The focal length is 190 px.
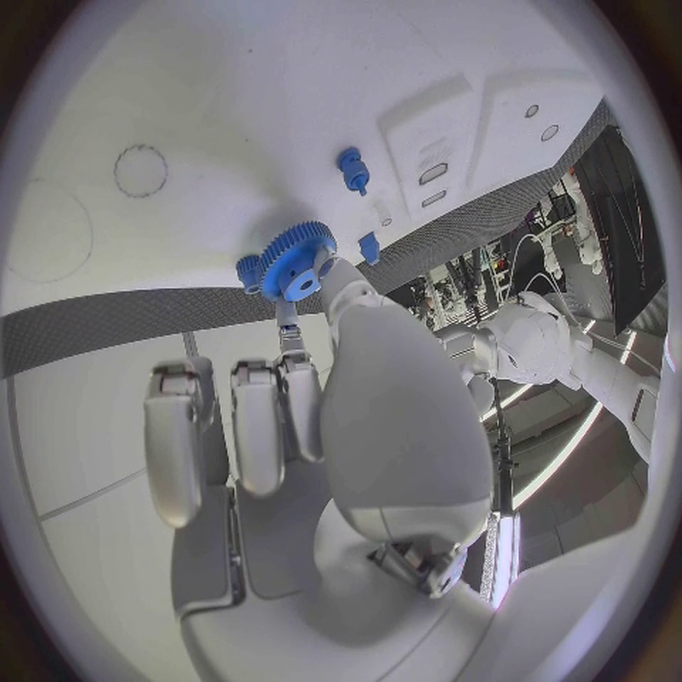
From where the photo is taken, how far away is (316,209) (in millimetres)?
129

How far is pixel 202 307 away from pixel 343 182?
20.9 cm

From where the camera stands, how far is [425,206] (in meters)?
0.166

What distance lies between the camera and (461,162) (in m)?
0.109

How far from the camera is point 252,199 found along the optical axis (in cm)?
9.4

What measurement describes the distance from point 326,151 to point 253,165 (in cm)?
3.9

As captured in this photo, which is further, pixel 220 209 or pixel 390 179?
pixel 390 179

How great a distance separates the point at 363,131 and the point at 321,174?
1.26 inches

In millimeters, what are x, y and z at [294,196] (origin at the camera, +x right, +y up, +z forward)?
(-25, 74, 108)

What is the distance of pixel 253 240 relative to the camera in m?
0.131

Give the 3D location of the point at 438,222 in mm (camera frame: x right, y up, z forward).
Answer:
(148, 136, 232)

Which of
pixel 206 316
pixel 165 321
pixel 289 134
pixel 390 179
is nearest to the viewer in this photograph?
pixel 289 134

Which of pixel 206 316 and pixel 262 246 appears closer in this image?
pixel 262 246

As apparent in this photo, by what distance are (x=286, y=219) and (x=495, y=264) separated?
413.8 centimetres

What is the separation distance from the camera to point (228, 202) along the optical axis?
87mm

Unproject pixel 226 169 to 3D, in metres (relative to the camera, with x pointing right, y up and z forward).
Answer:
(-0.051, 0.065, 0.069)

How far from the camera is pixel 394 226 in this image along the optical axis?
0.198 metres

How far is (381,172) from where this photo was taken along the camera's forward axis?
11.2 cm

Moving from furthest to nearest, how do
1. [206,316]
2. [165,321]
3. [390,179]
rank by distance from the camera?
[206,316] > [165,321] > [390,179]

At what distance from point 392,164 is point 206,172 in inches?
4.36

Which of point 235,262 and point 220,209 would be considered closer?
point 220,209

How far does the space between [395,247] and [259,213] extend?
0.231 meters

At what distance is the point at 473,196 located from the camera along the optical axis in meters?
0.170
